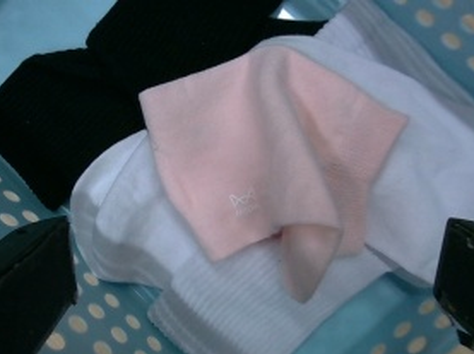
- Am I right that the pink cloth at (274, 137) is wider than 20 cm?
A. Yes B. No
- B
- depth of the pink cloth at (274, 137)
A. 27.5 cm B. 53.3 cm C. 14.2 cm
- C
